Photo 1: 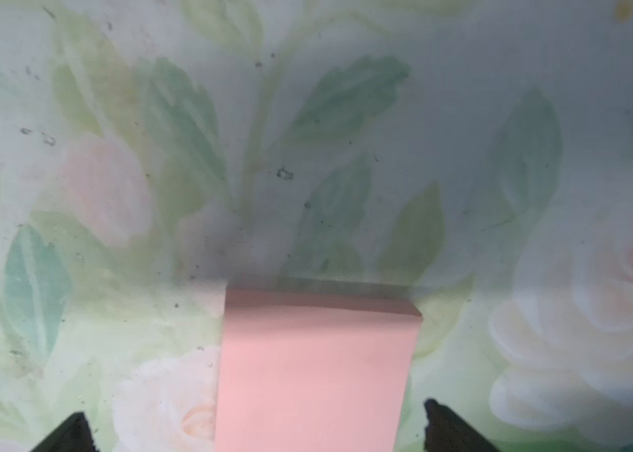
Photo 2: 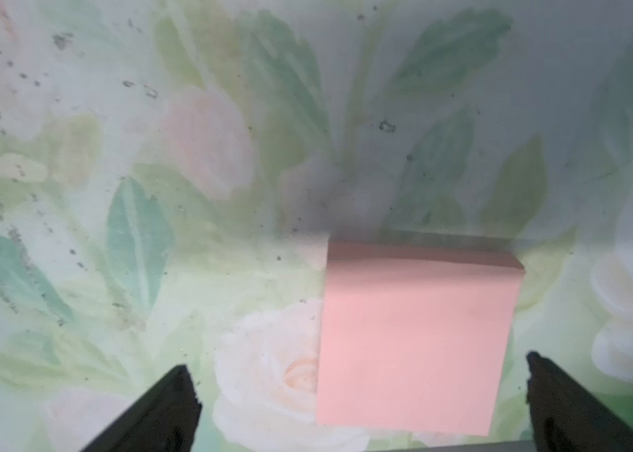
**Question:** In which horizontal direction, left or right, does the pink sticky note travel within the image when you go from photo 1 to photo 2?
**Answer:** right

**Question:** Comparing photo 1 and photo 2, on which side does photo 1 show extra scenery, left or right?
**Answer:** right

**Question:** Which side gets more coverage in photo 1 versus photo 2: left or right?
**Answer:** right

